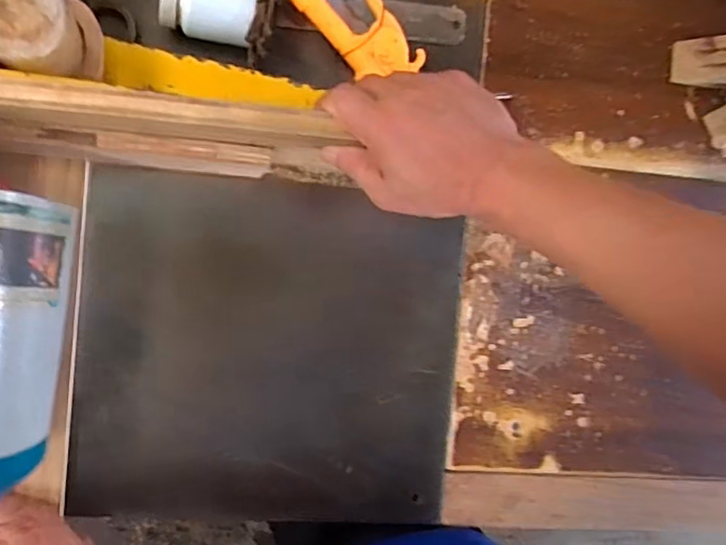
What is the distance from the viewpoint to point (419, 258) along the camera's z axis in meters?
0.586

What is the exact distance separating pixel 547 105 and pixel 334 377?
34.5 cm

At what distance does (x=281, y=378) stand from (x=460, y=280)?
20.2cm

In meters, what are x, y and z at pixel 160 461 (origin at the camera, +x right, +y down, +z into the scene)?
(-0.191, 0.178, 0.515)

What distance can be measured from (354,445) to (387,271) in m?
0.174

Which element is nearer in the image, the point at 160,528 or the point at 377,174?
the point at 377,174

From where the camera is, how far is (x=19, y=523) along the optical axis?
1.443ft

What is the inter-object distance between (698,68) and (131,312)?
24.22 inches

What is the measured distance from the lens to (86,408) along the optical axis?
0.488 m

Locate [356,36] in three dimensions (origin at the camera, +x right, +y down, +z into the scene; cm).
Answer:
(-0.9, -21.3, 52.1)

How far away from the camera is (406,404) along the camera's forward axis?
0.586 metres

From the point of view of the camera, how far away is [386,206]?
41.4 cm

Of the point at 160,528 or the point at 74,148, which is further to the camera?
the point at 160,528

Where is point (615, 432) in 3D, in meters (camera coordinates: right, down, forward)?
(0.259, 0.170, 0.665)

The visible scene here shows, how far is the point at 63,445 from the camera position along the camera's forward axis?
0.473m

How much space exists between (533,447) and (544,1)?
17.78 inches

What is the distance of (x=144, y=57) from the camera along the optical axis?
1.455 ft

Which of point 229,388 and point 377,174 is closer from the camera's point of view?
point 377,174

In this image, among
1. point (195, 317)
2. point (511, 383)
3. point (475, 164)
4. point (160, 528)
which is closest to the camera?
point (475, 164)

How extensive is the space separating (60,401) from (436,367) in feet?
1.169

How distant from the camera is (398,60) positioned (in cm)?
53.7

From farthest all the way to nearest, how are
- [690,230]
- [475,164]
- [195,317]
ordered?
[195,317]
[475,164]
[690,230]

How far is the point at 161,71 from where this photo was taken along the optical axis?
449mm
